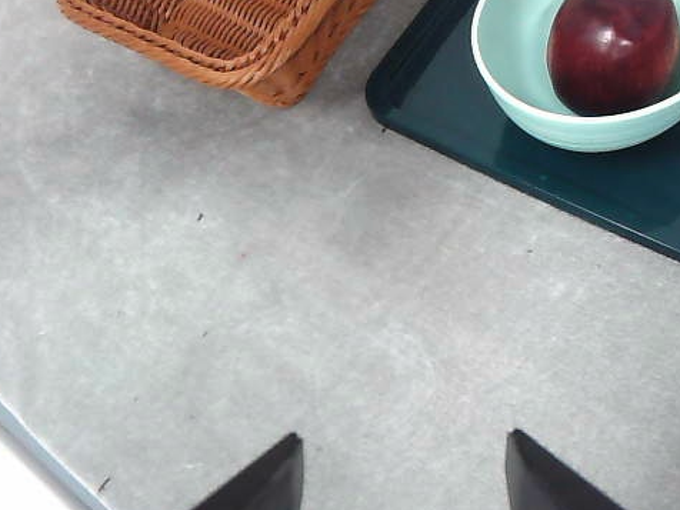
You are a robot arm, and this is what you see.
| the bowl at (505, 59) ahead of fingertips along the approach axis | 25.3 cm |
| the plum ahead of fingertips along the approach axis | 21.2 cm |
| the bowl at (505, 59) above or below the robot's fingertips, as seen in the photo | Above |
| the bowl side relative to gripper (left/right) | Right |
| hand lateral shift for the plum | Right: 9.6 cm |
